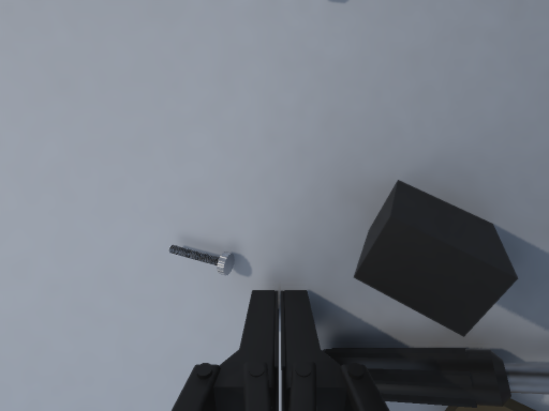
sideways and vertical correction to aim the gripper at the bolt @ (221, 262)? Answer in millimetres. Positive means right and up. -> -24, 20
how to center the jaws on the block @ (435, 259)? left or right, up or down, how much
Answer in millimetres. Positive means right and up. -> 37, 52
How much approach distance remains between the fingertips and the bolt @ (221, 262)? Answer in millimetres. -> 6
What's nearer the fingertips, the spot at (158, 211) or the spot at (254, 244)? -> spot at (254, 244)
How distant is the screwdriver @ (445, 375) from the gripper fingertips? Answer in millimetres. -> 62
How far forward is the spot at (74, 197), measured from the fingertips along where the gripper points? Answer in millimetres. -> 47
